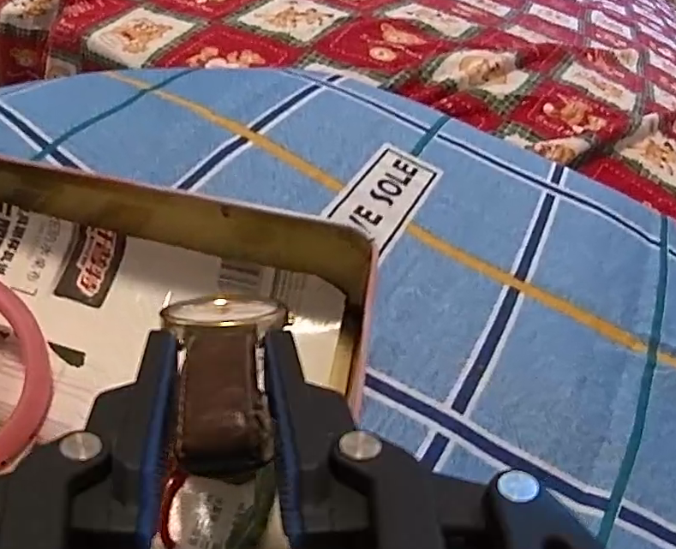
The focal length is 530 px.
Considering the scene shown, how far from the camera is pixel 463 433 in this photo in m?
0.183

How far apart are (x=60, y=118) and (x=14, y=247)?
9.8 centimetres

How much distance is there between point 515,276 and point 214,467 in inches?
7.04

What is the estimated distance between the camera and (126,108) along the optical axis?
27.2 centimetres

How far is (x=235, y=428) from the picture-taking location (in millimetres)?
95

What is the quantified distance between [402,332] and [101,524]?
160 millimetres

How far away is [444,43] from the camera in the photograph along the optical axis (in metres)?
0.422

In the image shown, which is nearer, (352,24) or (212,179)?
(212,179)

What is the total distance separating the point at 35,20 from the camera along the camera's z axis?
439 millimetres

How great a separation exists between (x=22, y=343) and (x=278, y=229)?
3.97 inches

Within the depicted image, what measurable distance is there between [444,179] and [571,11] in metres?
0.629

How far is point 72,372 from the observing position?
171mm

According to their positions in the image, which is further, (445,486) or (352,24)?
(352,24)

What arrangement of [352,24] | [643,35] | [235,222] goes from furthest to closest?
[643,35] > [352,24] > [235,222]

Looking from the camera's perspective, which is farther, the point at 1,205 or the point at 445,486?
the point at 1,205

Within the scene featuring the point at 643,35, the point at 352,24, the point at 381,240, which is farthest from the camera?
the point at 643,35

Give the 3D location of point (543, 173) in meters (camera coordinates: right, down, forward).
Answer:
(0.123, -0.055, 0.289)

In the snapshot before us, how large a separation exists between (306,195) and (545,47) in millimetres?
332

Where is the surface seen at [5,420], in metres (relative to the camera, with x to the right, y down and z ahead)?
(-0.107, 0.053, 0.146)

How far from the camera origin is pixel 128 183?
18.0cm

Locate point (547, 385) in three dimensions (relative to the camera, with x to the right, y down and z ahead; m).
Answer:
(0.087, 0.046, 0.199)

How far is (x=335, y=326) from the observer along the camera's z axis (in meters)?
0.205

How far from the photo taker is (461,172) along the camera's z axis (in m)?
0.279
